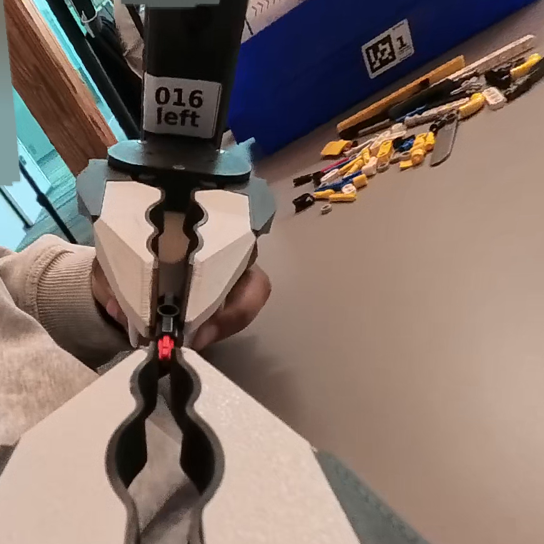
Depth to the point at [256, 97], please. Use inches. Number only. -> 21.4
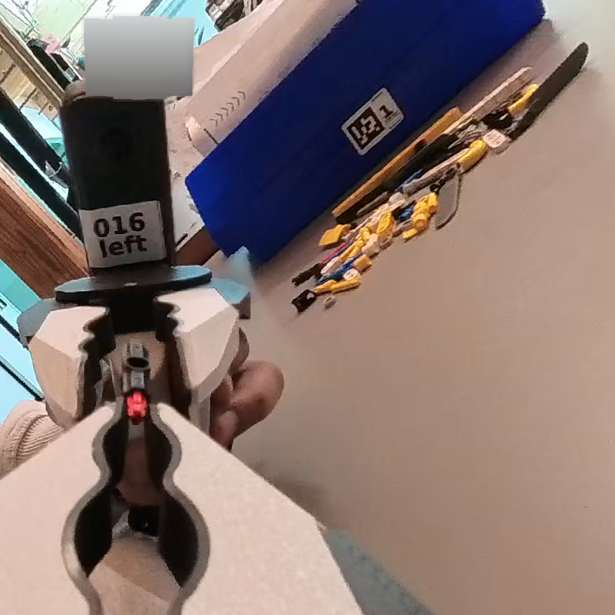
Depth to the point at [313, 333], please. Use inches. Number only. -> 15.6
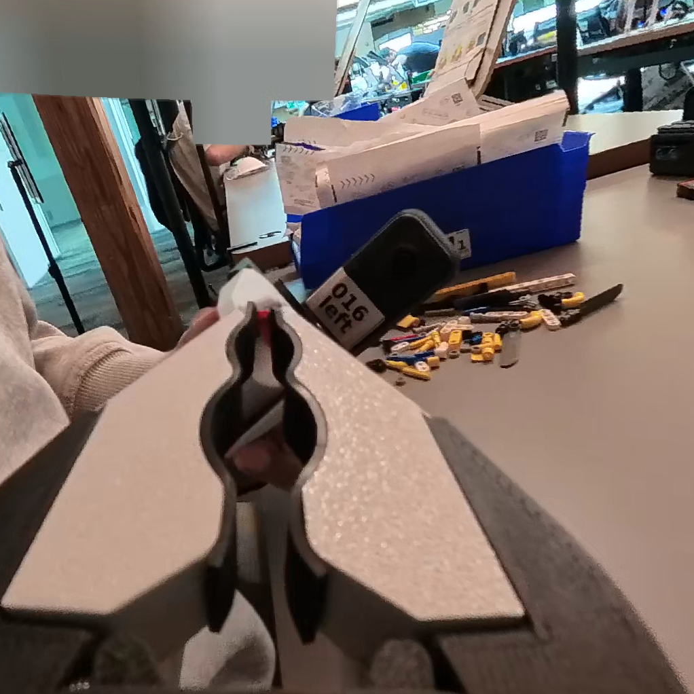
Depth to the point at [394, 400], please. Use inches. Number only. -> 4.0
